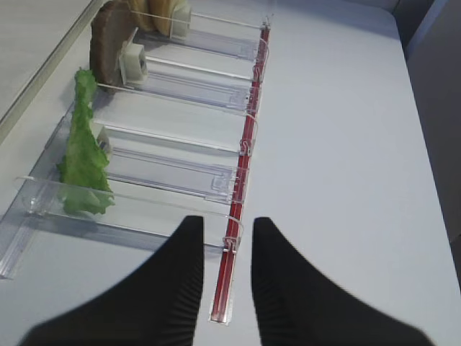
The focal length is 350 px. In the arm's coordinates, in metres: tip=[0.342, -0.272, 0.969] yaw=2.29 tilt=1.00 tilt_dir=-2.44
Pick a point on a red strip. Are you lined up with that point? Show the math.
Red strip: at (227, 259)
Spot straight below the gripper: (221, 331)
Error right in the image ~ 0.004 m
Error up in the image ~ 0.054 m
Image right, in the arm's axes = (cos(yaw), sin(yaw)) = (cos(2.29), sin(2.29)) = (-0.659, 0.752)
Image up, in the arm's axes = (-sin(yaw), cos(yaw)) = (-0.752, -0.659)
Move = error right * image right + error up * image up = 0.004 * (-0.659, 0.752) + 0.054 * (-0.752, -0.659) = (-0.043, -0.033) m
New position = tip + move = (0.342, -0.272) + (-0.043, -0.033) = (0.299, -0.305) m
Length of the move = sqrt((-0.043)**2 + (-0.033)**2) = 0.054 m
Lined up (within 0.02 m)? 0.054 >= 0.02, so no
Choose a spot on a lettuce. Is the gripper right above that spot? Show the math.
Lettuce: at (83, 163)
Spot straight below the gripper: (221, 331)
Error right in the image ~ -0.105 m
Error up in the image ~ 0.100 m
Image right, in the arm's axes = (cos(yaw), sin(yaw)) = (cos(2.29), sin(2.29)) = (-0.659, 0.752)
Image up, in the arm's axes = (-sin(yaw), cos(yaw)) = (-0.752, -0.659)
Move = error right * image right + error up * image up = -0.105 * (-0.659, 0.752) + 0.100 * (-0.752, -0.659) = (-0.006, -0.145) m
New position = tip + move = (0.342, -0.272) + (-0.006, -0.145) = (0.336, -0.417) m
Length of the move = sqrt((-0.006)**2 + (-0.145)**2) = 0.145 m
Lined up (within 0.02 m)? 0.145 >= 0.02, so no
